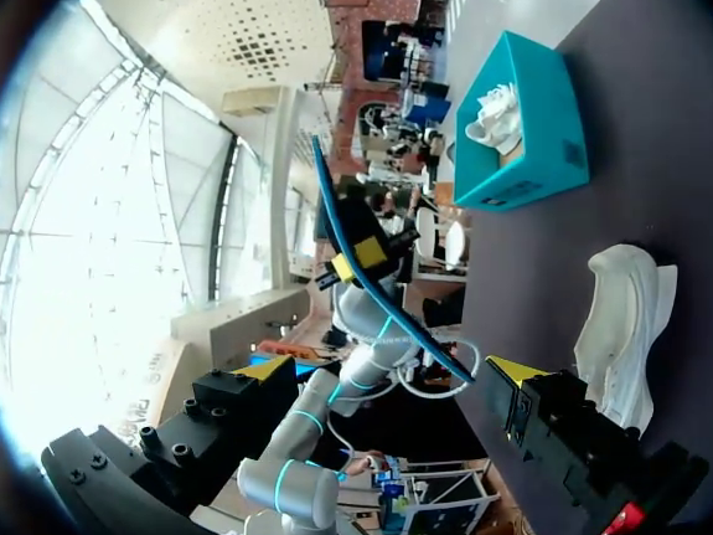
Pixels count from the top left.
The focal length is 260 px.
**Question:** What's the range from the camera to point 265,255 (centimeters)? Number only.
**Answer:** 757.1

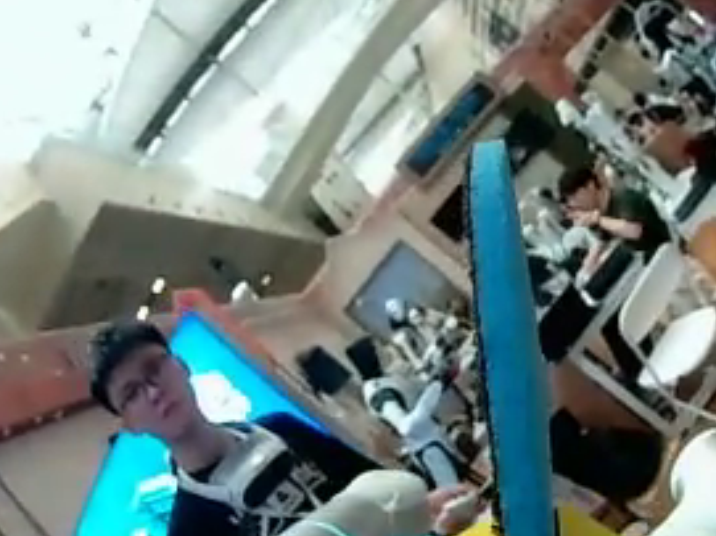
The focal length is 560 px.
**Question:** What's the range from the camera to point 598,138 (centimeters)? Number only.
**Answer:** 476.1

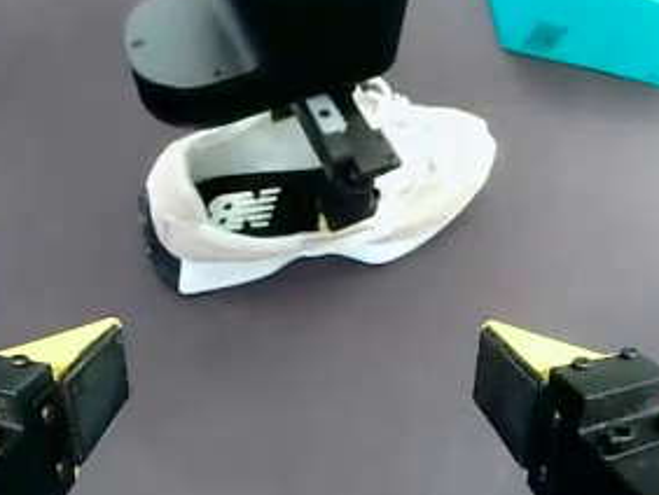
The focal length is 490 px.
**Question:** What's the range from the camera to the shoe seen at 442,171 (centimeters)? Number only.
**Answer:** 35.7

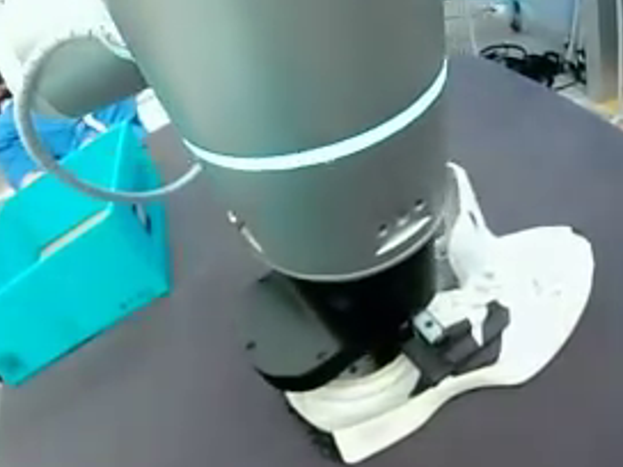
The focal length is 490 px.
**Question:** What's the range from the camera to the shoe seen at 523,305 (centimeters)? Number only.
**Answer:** 34.3

